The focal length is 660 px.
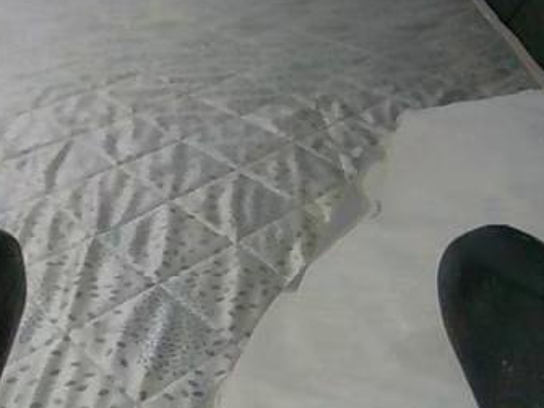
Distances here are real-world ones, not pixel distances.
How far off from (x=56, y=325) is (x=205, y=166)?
10.84 inches

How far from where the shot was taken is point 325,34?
106.3 centimetres

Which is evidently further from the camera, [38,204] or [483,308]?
[38,204]

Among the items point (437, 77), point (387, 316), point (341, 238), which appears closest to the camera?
point (387, 316)

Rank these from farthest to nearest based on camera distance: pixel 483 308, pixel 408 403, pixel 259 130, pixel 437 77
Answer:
pixel 437 77 > pixel 259 130 > pixel 408 403 > pixel 483 308

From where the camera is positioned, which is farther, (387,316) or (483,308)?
(387,316)

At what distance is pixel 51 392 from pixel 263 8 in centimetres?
83.4

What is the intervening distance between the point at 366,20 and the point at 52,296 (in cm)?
75.1

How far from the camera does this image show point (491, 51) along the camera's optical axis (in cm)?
102.1

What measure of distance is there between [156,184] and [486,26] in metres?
0.647

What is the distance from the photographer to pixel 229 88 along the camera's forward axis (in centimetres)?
90.8

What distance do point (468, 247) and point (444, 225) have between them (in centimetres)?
33.8

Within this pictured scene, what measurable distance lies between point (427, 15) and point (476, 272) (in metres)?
1.103

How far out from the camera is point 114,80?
914mm

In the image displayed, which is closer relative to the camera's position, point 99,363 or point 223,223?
point 99,363

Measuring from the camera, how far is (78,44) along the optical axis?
3.305 ft

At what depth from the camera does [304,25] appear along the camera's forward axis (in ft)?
3.585

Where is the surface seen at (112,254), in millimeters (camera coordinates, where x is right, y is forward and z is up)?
(-153, 620, -48)

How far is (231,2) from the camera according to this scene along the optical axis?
117.1 centimetres

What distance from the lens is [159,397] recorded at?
0.492m

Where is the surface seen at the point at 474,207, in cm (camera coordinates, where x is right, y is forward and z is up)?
(12.8, 43.8, -0.2)

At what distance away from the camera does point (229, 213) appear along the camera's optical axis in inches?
26.85

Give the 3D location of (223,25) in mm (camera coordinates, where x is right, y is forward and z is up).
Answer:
(-82, 1088, 292)
